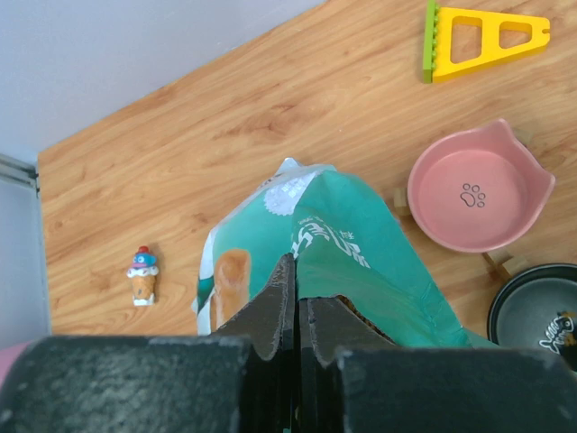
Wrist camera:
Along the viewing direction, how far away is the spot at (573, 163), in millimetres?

about 400 mm

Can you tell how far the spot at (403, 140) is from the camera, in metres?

about 0.471 m

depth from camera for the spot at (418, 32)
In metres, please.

about 0.497 m

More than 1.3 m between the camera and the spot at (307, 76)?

no

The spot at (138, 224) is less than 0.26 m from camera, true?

no

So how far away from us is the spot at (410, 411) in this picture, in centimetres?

about 3.0 cm

